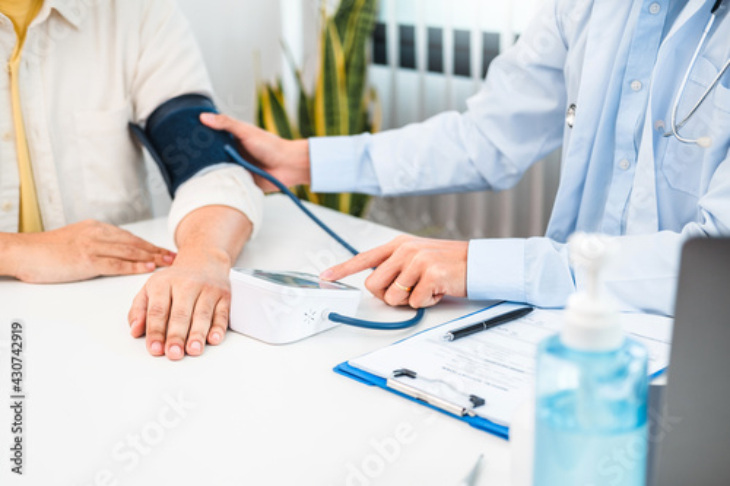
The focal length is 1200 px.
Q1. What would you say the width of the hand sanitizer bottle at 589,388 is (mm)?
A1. 75mm

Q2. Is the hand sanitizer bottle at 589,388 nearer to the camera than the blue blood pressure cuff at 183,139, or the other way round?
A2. the hand sanitizer bottle

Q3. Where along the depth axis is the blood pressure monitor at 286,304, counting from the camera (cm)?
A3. 117.8cm

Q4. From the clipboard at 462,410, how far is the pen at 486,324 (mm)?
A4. 173mm

